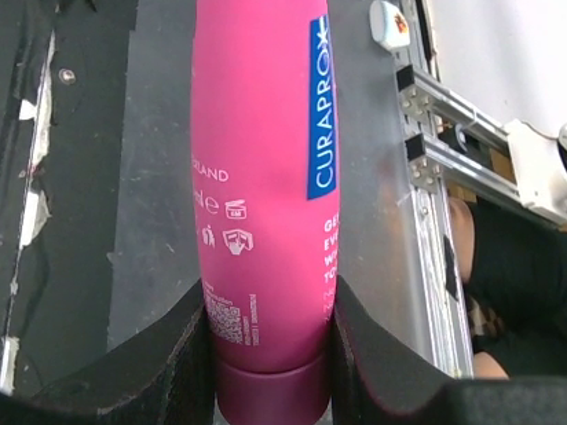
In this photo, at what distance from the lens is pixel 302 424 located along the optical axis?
0.12m

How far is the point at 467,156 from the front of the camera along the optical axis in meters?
0.80

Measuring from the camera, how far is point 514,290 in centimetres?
85.3

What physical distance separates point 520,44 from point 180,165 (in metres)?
2.18

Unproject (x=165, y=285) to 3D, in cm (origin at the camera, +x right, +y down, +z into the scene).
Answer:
(-8.8, 5.4, 40.4)

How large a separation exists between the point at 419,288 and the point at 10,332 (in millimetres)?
444

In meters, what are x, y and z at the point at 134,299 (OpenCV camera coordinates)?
(-0.105, 0.061, 0.384)

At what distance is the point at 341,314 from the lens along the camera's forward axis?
4.39 inches

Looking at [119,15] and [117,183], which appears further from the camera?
[119,15]

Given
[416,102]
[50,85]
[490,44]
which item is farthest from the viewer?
[490,44]

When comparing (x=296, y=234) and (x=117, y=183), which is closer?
(x=296, y=234)

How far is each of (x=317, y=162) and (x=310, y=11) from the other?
0.03 metres

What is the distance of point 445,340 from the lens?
0.63 meters

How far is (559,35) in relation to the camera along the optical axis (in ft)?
6.92

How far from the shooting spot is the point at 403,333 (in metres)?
0.58

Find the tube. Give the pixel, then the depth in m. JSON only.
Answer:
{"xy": [260, 88], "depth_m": 0.085}

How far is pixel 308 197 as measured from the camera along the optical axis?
9.7cm

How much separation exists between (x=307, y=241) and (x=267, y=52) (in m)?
0.04
